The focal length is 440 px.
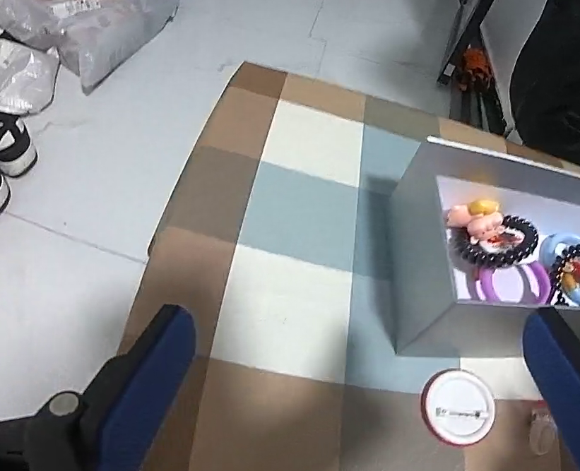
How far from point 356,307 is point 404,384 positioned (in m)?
0.048

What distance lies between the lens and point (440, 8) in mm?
1467

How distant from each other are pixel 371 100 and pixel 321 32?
3.141 feet

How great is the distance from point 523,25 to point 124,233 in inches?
42.97

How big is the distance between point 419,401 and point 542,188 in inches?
6.01

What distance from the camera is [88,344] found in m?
0.593

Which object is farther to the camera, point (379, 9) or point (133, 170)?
point (379, 9)

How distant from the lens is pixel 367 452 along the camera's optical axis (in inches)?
7.12

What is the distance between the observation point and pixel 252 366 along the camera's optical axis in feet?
0.641

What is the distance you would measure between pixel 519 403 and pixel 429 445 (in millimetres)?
62

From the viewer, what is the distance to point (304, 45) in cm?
110.0

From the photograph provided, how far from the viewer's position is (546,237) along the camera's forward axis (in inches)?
10.83

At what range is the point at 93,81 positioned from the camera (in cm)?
83.2

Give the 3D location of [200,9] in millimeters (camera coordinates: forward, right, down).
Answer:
(1110, -275, -634)

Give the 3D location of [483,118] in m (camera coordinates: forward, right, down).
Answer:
(1.021, 0.499, -0.303)

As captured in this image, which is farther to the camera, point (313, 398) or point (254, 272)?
point (254, 272)

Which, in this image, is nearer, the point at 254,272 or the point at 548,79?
the point at 254,272

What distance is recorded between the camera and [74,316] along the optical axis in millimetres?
610

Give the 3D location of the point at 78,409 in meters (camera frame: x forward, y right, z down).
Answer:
(0.073, -0.042, 0.034)

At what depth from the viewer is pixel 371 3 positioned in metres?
1.343

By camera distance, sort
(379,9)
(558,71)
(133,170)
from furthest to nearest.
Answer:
(379,9)
(133,170)
(558,71)

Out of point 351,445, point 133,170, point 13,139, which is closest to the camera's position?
point 351,445

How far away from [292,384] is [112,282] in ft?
1.772
